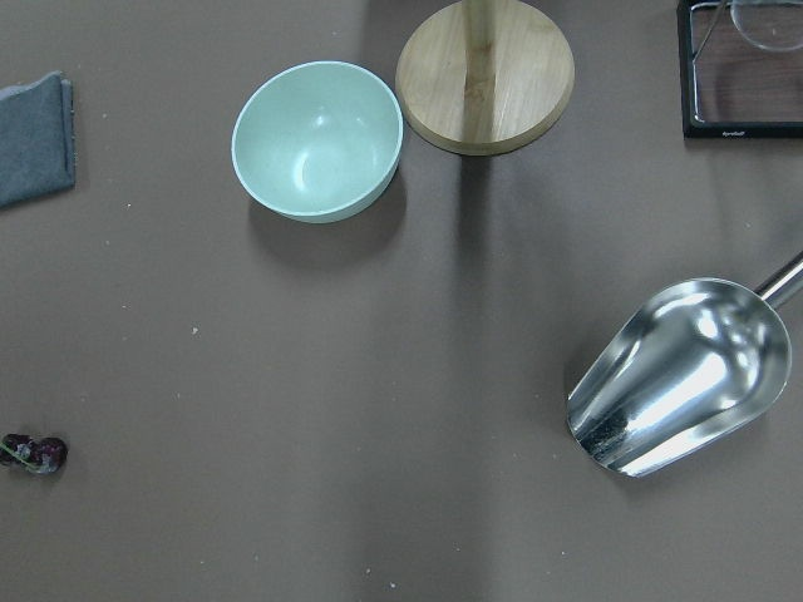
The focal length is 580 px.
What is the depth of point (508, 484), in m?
0.410
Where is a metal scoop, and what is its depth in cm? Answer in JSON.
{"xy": [698, 364], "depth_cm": 39.3}
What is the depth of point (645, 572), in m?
0.383
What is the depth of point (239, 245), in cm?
49.1
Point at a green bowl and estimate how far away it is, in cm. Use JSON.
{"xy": [316, 138], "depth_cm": 49.4}
